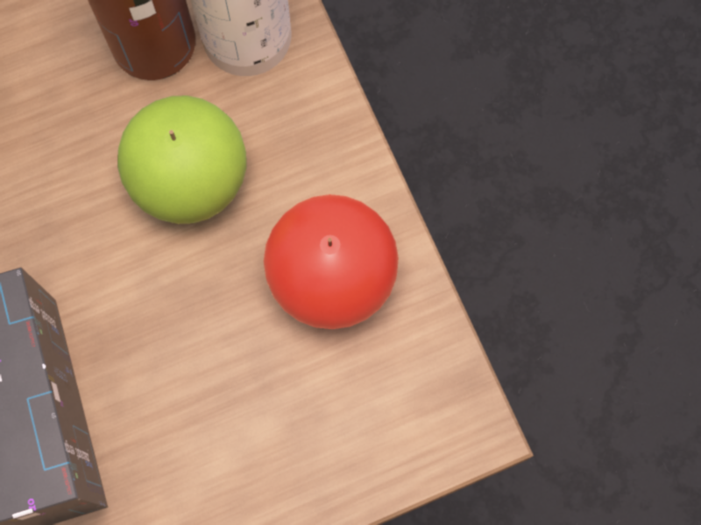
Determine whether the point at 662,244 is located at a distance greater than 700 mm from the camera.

yes

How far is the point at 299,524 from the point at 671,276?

~933 mm

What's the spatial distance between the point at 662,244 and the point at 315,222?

~947 mm

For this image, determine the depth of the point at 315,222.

~639 mm

